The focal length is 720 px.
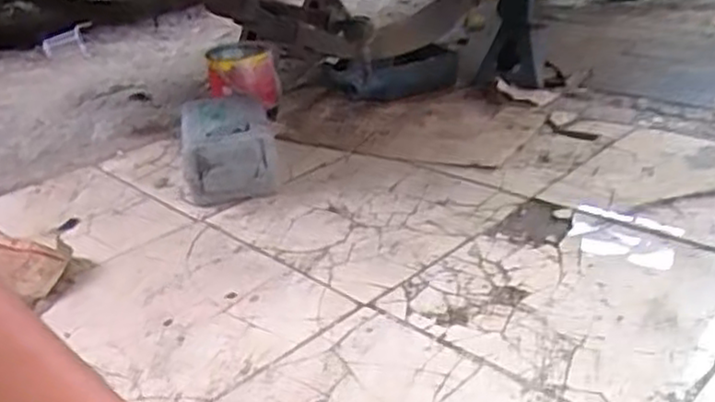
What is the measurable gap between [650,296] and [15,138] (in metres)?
1.264

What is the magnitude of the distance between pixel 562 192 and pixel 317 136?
50.4 centimetres

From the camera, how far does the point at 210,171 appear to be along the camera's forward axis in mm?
1220

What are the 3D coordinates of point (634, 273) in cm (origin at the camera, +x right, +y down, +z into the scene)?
(35.6, 9.3, 92.4)

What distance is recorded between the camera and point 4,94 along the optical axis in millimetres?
1779

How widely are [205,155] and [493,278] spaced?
0.538 meters

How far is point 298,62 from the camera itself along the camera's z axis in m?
1.750

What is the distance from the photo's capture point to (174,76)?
183.0 cm

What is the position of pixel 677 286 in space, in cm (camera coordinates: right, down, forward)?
(39.2, 10.4, 88.2)

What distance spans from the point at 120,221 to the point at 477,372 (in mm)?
679

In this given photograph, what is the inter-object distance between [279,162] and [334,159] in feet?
0.353

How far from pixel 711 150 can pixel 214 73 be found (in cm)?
93.3

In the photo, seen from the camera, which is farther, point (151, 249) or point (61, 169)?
point (61, 169)

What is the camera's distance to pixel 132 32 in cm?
218.4

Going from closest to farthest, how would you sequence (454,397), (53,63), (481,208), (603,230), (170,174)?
1. (454,397)
2. (603,230)
3. (481,208)
4. (170,174)
5. (53,63)

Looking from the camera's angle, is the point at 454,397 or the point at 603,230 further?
the point at 603,230

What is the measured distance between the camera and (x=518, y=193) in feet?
3.749

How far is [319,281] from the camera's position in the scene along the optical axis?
1.017m

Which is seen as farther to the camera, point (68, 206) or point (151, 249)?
point (68, 206)

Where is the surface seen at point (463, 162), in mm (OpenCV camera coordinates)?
(187, -67, 1264)

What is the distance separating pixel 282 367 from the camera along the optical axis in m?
0.857

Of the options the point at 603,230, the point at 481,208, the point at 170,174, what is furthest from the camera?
the point at 170,174

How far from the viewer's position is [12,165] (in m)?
1.417
